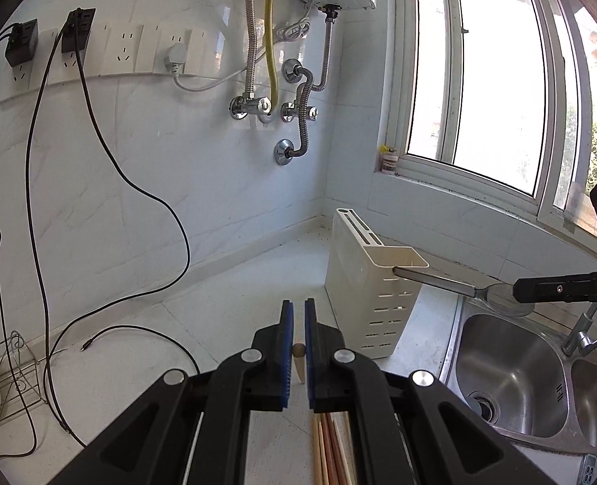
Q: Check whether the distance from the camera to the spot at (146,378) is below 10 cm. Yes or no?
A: no
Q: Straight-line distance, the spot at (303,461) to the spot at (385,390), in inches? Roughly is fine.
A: 10 in
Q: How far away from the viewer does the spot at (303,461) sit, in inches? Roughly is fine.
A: 8 in
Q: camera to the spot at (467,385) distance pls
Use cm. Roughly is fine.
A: 43 cm
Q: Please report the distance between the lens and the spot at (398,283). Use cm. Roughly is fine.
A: 28 cm
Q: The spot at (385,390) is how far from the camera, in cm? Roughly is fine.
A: 6 cm
